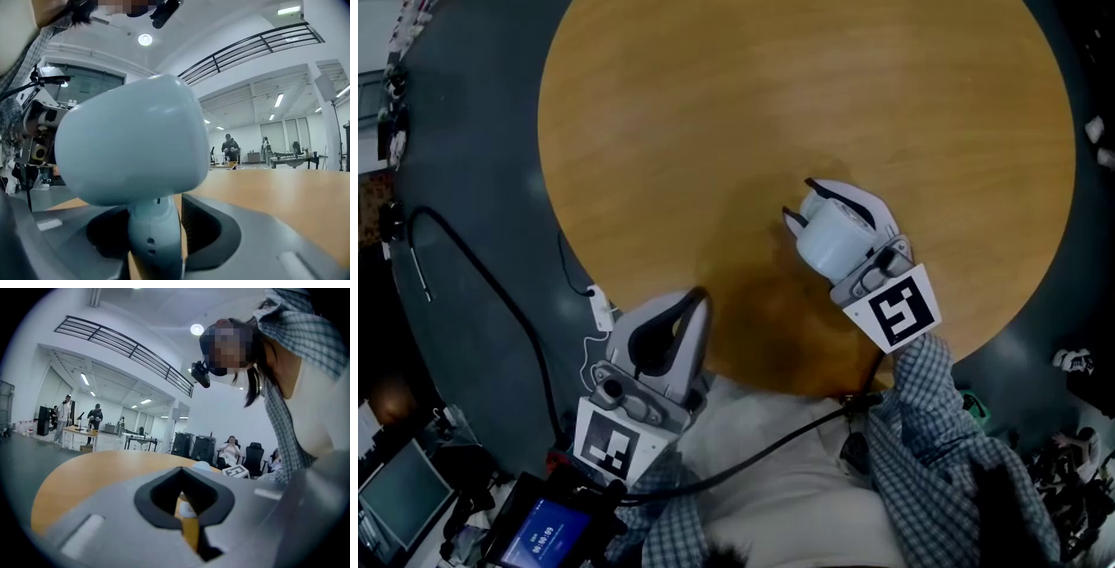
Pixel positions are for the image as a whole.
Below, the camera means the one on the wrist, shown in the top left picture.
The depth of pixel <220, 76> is 1.994 m.
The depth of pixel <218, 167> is 2.132 m.
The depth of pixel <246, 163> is 4.373 m.
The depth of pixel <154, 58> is 3.311 m.
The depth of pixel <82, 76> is 2.490 m.
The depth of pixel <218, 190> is 0.306 m.
